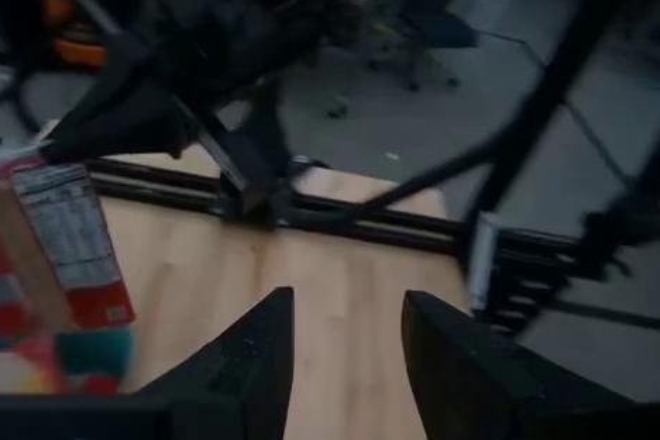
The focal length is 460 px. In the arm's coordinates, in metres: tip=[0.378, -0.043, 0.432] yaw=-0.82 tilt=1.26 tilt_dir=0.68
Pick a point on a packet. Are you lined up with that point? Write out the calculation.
Packet: at (27, 243)
Going straight down, the gripper lands: below the image
Offset right in the image ≈ -0.172 m
Offset up in the image ≈ 0.154 m
Image right, in the arm's axes = (cos(yaw), sin(yaw)) = (cos(-0.82), sin(-0.82)) = (0.682, -0.731)
Image up, in the arm's axes = (-sin(yaw), cos(yaw)) = (0.731, 0.682)
Move = offset right · image right + offset up · image up = -0.172 · (0.682, -0.731) + 0.154 · (0.731, 0.682) = (-0.005, 0.231) m
Target = tip + move = (0.378, -0.043) + (-0.005, 0.231) = (0.373, 0.188) m
Distance to move = √((-0.005)² + 0.231²) = 0.231 m
Lined up (within 0.02 m)? 0.231 ≥ 0.02, so no
